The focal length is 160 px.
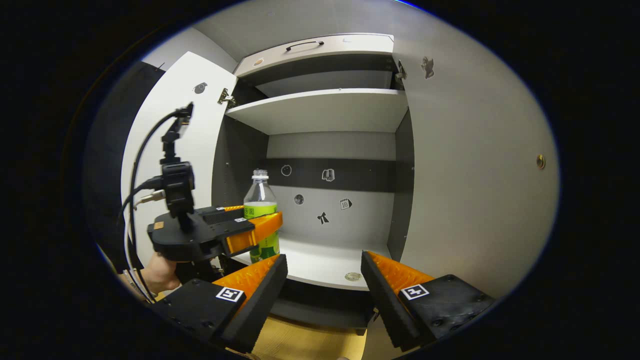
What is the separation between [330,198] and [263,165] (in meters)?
0.292

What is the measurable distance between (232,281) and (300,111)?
42.0cm

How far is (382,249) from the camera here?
1.429ft

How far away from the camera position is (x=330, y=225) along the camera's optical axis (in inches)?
20.24

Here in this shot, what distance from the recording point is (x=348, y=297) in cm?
42.4

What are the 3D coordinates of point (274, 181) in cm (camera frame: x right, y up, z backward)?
(-17.2, 1.0, -56.8)

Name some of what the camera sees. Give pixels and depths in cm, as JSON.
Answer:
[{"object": "small round disc", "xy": [352, 276], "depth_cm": 29.3}]

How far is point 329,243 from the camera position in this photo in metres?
0.492

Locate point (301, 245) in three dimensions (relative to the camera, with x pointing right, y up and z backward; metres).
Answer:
(-0.063, -0.220, -0.466)

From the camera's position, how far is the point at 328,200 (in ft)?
1.688

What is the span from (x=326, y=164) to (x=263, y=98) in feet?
1.318

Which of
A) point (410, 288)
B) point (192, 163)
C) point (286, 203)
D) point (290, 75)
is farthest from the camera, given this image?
point (286, 203)

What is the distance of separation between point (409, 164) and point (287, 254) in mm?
401

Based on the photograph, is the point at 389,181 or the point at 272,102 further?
the point at 389,181

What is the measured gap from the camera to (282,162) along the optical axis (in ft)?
1.835

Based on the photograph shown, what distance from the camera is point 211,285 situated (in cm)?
6.3

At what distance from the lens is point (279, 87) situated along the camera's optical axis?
476 mm

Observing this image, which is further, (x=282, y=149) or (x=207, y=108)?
(x=282, y=149)
